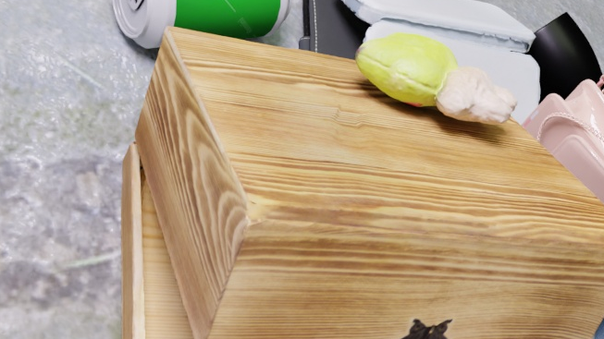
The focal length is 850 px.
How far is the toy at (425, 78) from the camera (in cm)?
60.2
